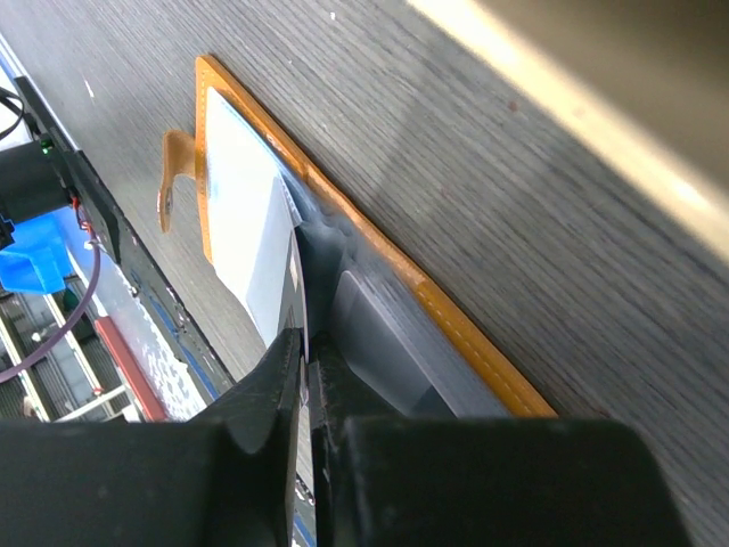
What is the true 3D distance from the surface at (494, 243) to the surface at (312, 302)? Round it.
6 centimetres

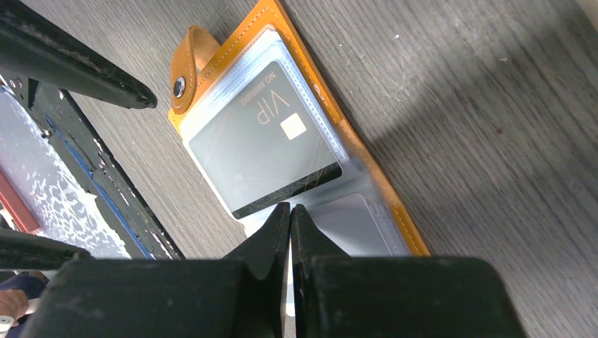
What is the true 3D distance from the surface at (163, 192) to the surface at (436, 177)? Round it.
21 centimetres

